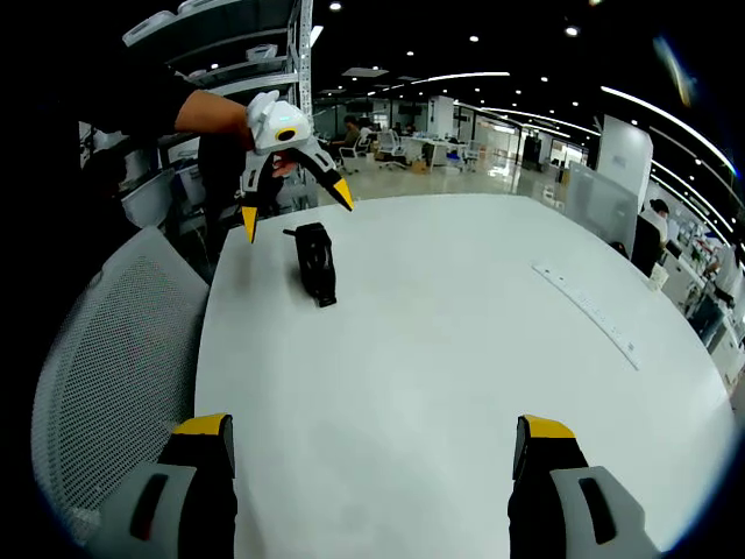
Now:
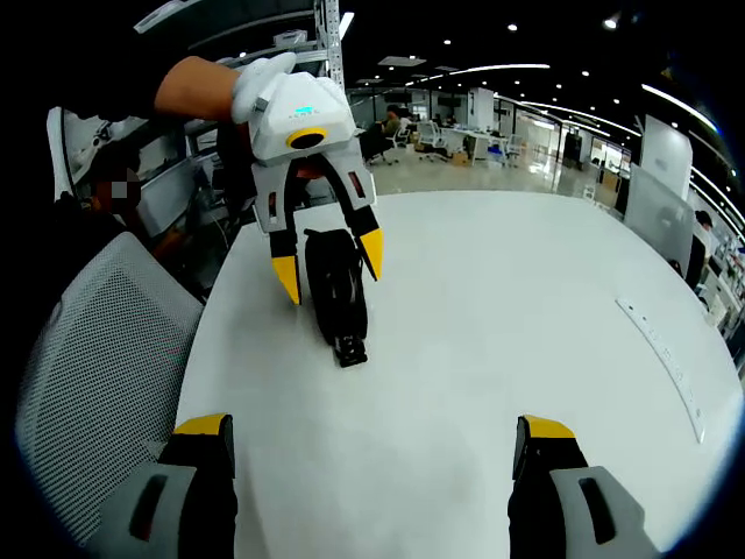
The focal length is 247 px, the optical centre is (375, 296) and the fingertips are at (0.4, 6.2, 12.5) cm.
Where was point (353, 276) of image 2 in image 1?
[327, 251]
